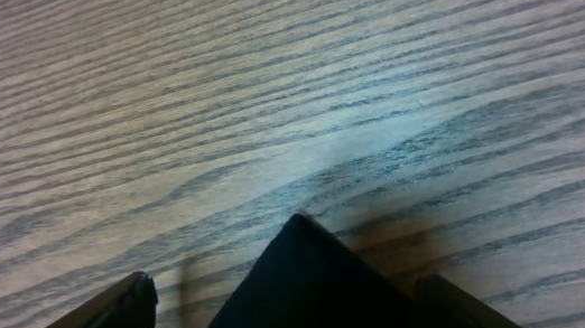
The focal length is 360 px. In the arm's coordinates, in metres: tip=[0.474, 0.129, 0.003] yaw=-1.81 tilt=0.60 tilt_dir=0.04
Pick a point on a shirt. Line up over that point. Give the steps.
Shirt: at (304, 297)
Going straight down, the gripper lands at: (288, 287)
Error right in the image ~ 0.005 m
Error up in the image ~ -0.003 m
Image right, in the arm's axes = (cos(yaw), sin(yaw)) = (cos(-1.81), sin(-1.81)) = (-0.237, -0.972)
Image up, in the arm's axes = (-sin(yaw), cos(yaw)) = (0.972, -0.237)
Move = error right * image right + error up * image up = 0.005 * (-0.237, -0.972) + (-0.003) * (0.972, -0.237) = (-0.004, -0.004) m
Target = tip + move = (0.474, 0.129) + (-0.004, -0.004) = (0.470, 0.125) m
Length of the move = sqrt((-0.004)**2 + (-0.004)**2) = 0.006 m
Lined up before the move (within 0.02 m)? 0.006 < 0.02, so yes
